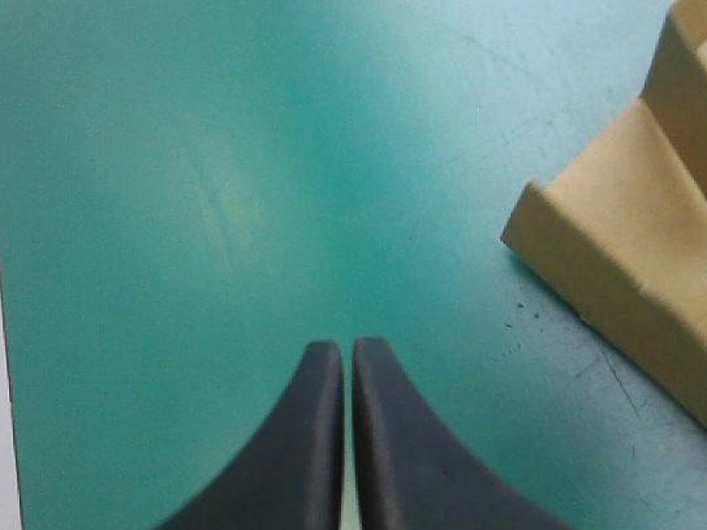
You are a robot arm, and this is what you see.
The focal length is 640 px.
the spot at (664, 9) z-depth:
38.5cm
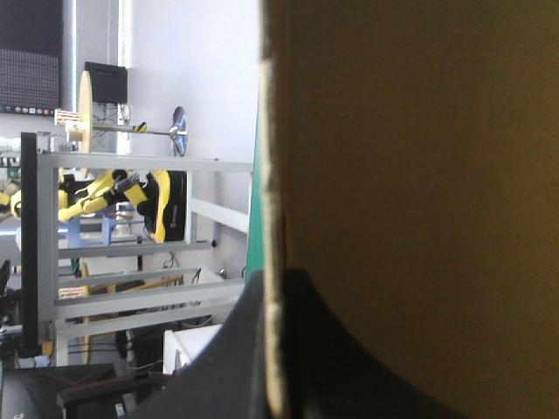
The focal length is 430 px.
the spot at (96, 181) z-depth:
339.7cm
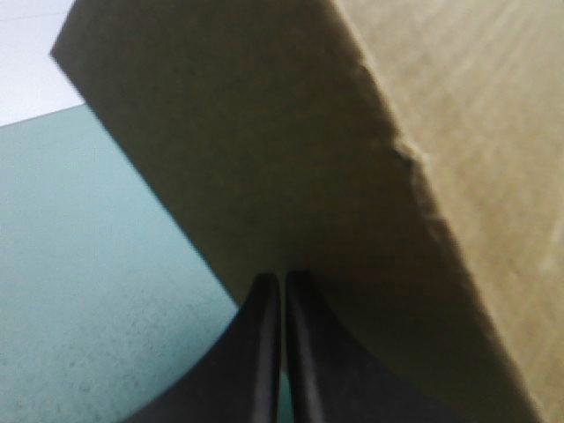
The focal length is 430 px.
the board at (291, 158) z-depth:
10.2cm
